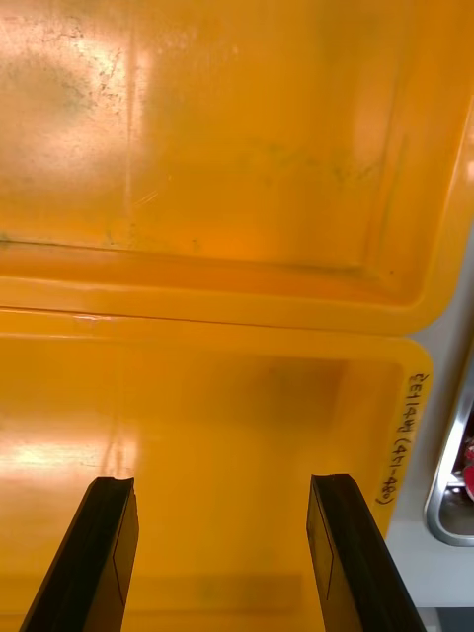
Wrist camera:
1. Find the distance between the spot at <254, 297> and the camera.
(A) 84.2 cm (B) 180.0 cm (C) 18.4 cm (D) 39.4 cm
C
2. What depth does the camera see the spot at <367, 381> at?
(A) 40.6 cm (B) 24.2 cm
B
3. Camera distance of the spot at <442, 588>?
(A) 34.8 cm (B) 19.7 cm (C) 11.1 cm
A
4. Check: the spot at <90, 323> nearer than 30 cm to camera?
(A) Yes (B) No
A
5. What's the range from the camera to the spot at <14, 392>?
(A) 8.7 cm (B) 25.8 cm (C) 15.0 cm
B
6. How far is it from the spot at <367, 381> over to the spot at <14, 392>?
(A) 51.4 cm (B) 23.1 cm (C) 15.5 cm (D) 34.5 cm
B
